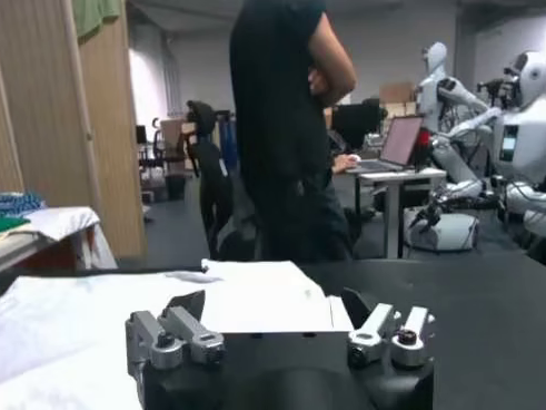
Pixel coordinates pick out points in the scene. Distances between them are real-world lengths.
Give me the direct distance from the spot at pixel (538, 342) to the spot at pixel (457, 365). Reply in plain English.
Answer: The vector from the spot at pixel (538, 342) to the spot at pixel (457, 365) has a length of 90 mm.
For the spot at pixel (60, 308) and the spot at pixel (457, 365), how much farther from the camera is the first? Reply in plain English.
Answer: Relative to the camera, the spot at pixel (60, 308) is deeper than the spot at pixel (457, 365) by 107 mm.
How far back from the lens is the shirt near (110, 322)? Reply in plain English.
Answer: Along the camera's viewing axis, the shirt near (110, 322) is 412 mm out.
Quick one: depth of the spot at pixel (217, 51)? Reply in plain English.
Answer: The spot at pixel (217, 51) lies at roughly 4512 mm from the camera.
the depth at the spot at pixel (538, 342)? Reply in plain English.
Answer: From the look of it, the spot at pixel (538, 342) is 356 mm from the camera.
